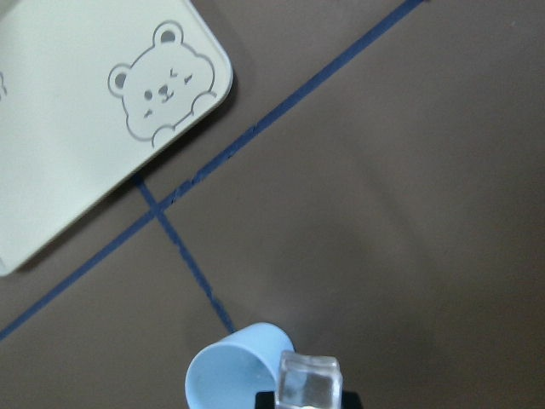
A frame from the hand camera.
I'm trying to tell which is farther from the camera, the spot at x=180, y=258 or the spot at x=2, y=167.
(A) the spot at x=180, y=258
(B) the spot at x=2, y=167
(B)
